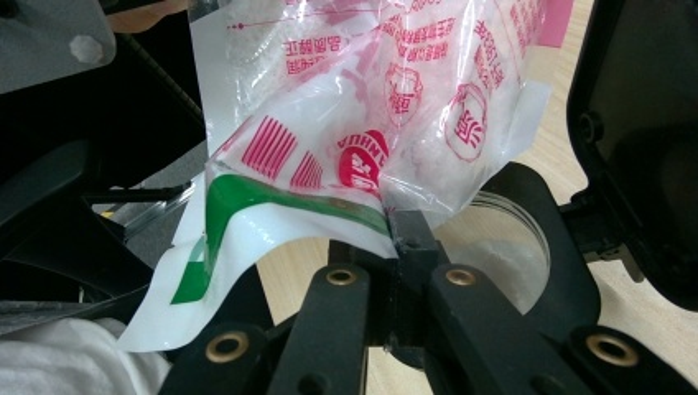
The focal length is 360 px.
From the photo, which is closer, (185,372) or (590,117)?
(185,372)

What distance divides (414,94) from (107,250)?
0.485 m

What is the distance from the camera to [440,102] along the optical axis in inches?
4.28

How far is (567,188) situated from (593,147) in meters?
0.106

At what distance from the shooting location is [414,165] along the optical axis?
0.112m

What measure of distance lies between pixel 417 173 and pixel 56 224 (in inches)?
17.43

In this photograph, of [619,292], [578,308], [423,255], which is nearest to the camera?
[423,255]

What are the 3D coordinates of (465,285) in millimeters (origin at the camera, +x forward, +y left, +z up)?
(69, -23, -17)

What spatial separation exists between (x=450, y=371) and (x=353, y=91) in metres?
0.077

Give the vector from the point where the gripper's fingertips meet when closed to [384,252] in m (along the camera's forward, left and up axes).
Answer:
(-0.032, 0.001, -0.006)

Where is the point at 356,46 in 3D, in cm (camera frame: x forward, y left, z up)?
(11.5, -0.3, 4.8)

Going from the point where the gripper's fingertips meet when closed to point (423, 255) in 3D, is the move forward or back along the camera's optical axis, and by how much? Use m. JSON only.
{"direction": "back", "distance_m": 0.035}

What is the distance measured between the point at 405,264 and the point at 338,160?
3.9cm

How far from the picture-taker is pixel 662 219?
0.095m

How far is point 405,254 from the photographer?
0.253ft

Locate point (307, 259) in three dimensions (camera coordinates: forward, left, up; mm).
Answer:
(261, 30, -45)

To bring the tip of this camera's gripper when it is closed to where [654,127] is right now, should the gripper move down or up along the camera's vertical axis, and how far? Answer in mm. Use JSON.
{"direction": "up", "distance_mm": 24}

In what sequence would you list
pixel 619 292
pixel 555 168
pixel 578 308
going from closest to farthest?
1. pixel 578 308
2. pixel 619 292
3. pixel 555 168

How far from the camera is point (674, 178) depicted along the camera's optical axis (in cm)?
8.8

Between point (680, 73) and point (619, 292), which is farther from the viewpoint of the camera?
point (619, 292)

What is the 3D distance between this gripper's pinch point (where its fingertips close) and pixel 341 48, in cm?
5.6

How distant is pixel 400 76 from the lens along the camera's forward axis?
0.361ft

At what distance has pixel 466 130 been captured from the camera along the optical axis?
4.37 inches

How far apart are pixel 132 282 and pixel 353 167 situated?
0.506m

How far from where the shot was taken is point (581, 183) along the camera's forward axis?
21.0cm

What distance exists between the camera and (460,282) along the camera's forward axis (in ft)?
0.230
